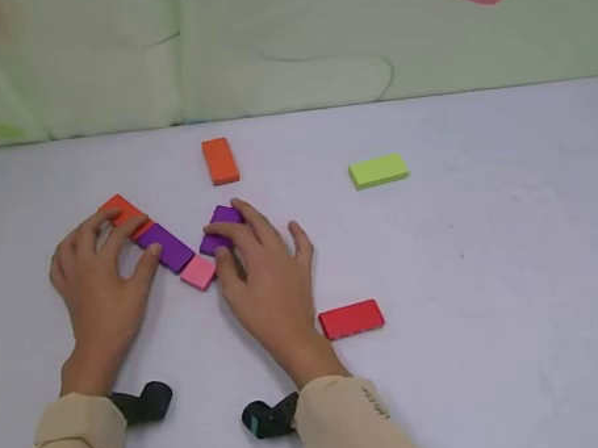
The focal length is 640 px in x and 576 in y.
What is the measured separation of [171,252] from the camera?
671 millimetres

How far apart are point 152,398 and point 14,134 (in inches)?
14.34

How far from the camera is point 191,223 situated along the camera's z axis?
26.91 inches

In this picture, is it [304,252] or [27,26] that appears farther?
[304,252]

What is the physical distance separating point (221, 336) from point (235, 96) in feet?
0.976

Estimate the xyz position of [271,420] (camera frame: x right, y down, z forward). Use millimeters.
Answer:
(-25, 182, 573)

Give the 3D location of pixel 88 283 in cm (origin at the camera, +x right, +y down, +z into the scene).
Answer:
(-19.8, 6.2, 60.4)

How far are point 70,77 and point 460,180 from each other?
44.7cm

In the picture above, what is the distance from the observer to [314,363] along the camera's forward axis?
1.935ft

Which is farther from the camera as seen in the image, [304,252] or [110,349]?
[304,252]

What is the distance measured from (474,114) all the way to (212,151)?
1.049ft

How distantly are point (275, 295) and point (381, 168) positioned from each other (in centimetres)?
21.0

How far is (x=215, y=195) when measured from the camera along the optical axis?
0.705 metres

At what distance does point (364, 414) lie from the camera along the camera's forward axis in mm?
525

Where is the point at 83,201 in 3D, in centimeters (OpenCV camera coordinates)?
(-23.8, -2.6, 69.3)

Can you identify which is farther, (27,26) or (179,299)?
(179,299)

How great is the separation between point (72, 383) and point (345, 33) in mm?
463

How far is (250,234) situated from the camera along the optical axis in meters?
0.650

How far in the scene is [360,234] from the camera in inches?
27.72

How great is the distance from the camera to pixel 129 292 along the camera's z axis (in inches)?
24.24

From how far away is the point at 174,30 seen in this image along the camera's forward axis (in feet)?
2.018
